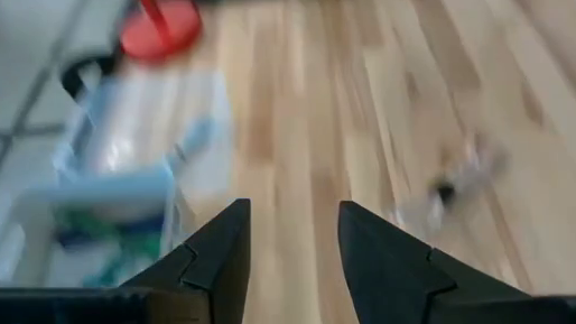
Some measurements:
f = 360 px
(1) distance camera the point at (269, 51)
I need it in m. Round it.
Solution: Approximately 0.58 m.
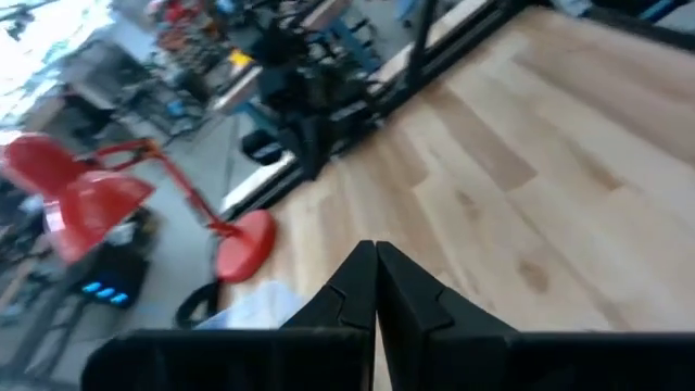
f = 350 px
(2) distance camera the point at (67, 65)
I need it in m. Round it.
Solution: Approximately 4.55 m.
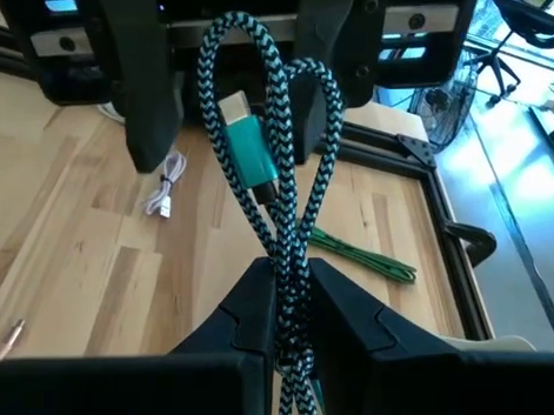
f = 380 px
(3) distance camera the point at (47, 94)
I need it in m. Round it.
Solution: Approximately 0.16 m.
